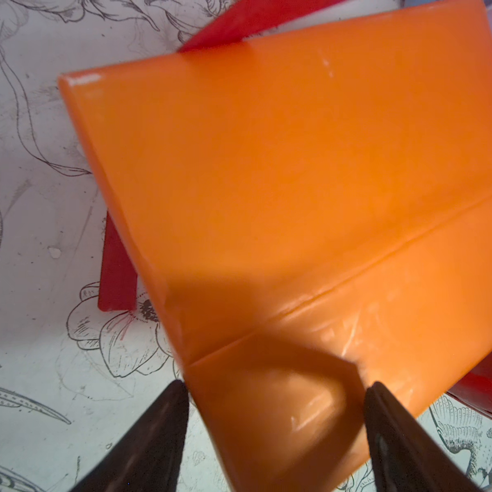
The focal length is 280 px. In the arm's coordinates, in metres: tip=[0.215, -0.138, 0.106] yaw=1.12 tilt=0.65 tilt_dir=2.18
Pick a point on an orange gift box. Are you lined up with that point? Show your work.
Orange gift box: at (310, 166)
Where the gripper would land if lowered vertically: (277, 397)
Gap right in the image ≈ 0.007 m
Gap up in the image ≈ 0.073 m
Image right, in the arm's axes = (cos(yaw), sin(yaw)) = (cos(1.12), sin(1.12)) = (0.436, 0.900)
Image up, in the arm's axes = (-sin(yaw), cos(yaw)) = (-0.900, 0.436)
Move = gap right × image right + gap up × image up = 0.007 × (0.436, 0.900) + 0.073 × (-0.900, 0.436) = (-0.063, 0.038) m
New position = tip + move = (0.215, -0.138) + (-0.063, 0.038) = (0.152, -0.100) m
Length of the move = √((-0.063)² + 0.038²) = 0.074 m
Lined up (within 0.02 m)? 0.074 ≥ 0.02, so no
